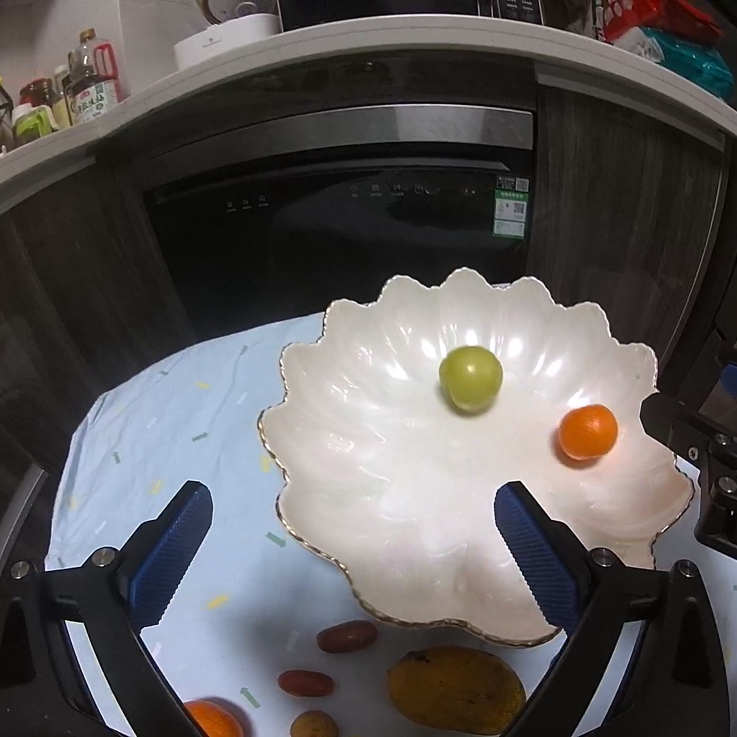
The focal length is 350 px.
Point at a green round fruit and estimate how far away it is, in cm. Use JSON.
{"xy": [469, 372], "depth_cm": 23.6}
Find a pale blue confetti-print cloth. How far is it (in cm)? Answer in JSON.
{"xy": [248, 610], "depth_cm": 17.6}
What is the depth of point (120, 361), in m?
0.511
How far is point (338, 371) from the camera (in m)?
0.262
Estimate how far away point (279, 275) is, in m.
0.523
